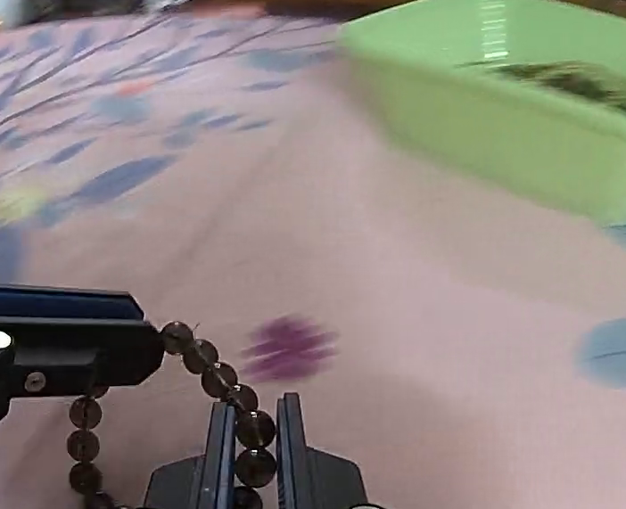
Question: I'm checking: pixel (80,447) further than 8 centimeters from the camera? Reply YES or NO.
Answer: YES

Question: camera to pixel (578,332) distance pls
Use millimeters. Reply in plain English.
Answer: The z-distance from the camera to pixel (578,332) is 163 millimeters.

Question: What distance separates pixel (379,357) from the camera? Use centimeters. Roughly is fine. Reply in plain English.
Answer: In camera coordinates, pixel (379,357) has a depth of 16 centimeters.

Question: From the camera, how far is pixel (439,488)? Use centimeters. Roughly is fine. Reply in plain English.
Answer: From the lens, pixel (439,488) is about 13 centimeters away.

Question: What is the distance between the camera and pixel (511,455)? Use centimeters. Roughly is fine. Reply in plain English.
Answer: From the viewpoint of this photo, pixel (511,455) is 13 centimeters away.

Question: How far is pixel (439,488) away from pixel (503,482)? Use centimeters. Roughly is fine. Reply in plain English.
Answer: Straight-line distance, pixel (439,488) to pixel (503,482): 2 centimeters.

